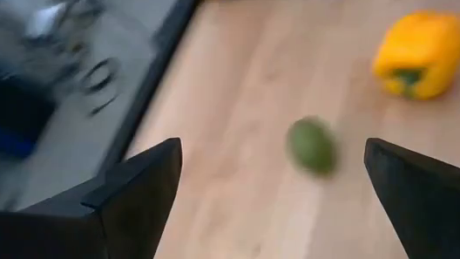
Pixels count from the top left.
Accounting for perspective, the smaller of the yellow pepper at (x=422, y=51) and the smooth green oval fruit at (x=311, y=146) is the smooth green oval fruit.
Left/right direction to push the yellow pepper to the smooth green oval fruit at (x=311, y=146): left.
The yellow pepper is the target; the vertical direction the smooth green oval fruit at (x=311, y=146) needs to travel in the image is up.
